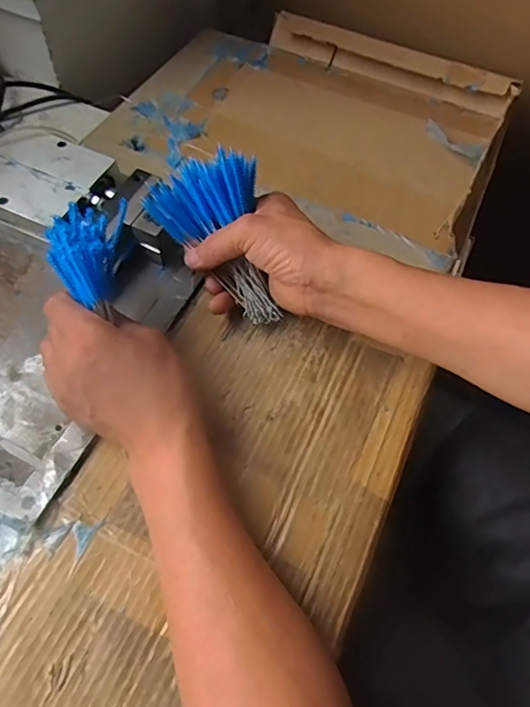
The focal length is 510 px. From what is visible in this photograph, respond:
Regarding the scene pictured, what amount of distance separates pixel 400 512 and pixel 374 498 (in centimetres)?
8.3

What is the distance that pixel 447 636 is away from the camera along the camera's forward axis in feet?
1.27

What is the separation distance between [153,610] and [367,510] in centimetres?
16.0

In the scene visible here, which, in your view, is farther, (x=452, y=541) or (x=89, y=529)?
(x=452, y=541)

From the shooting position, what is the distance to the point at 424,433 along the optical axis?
1.545 ft

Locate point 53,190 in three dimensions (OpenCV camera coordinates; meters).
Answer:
(-0.185, -0.143, 0.451)

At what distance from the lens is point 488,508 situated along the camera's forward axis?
442mm

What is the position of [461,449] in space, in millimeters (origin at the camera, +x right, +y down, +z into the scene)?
(177, 86, 463)

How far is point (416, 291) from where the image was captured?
354 millimetres

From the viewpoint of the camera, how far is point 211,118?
1.908 feet

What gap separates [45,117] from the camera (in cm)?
58.4

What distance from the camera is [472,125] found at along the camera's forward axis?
2.059ft

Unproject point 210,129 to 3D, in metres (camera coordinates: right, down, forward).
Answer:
(-0.061, -0.250, 0.574)

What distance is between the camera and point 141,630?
32.3 cm

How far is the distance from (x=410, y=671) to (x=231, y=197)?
14.64 inches

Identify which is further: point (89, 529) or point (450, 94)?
point (450, 94)

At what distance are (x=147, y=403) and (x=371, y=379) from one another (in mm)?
187

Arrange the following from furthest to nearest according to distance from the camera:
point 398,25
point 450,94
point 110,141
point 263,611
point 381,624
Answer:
point 398,25
point 450,94
point 110,141
point 381,624
point 263,611

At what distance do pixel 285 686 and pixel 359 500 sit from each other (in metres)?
0.14

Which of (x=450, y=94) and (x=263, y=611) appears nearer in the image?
(x=263, y=611)

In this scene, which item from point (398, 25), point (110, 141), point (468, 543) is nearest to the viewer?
point (468, 543)

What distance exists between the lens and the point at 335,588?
13.45 inches

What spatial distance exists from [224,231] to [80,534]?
0.785 feet
